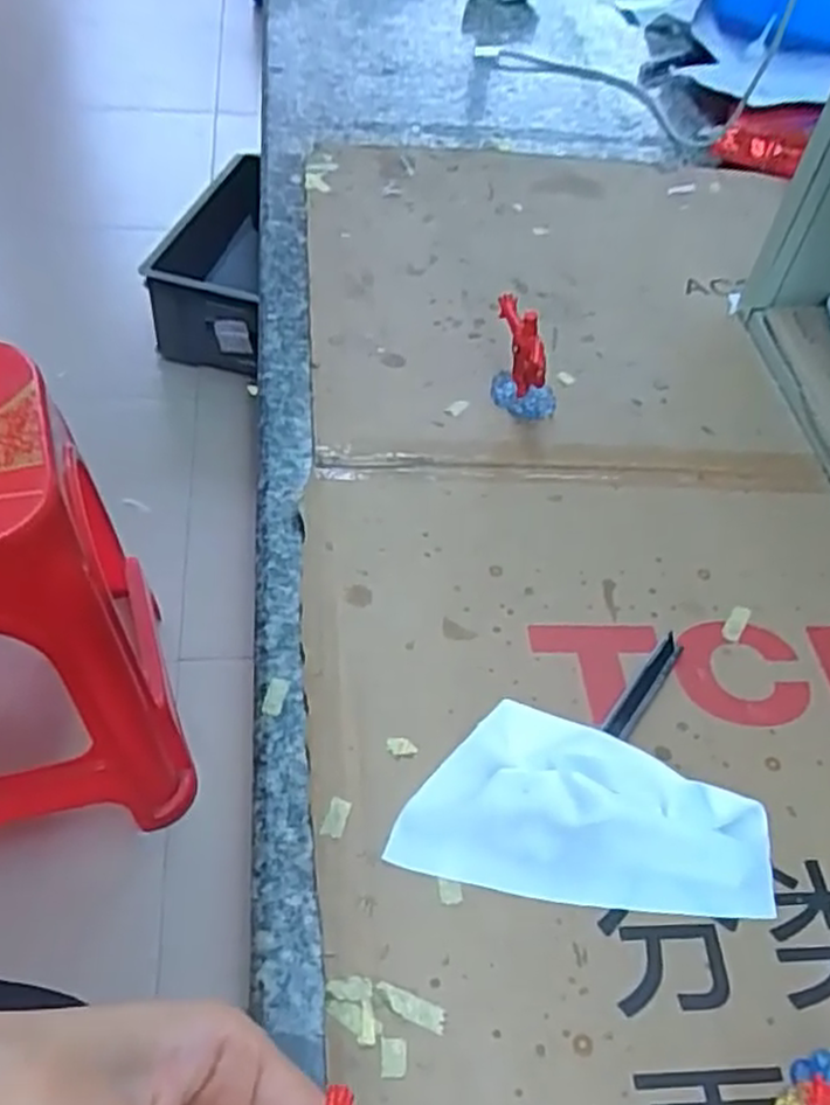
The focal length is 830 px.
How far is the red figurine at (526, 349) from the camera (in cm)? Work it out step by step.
Endpoints: (505, 293), (529, 422)
True size ≈ 6.7 cm
Size in pixels = √((529 − 505)² + (422 − 293)²) = 131 px
Depth = focal length × true size / size in pixels = 830 × 6.7 / 131 = 42.5 cm
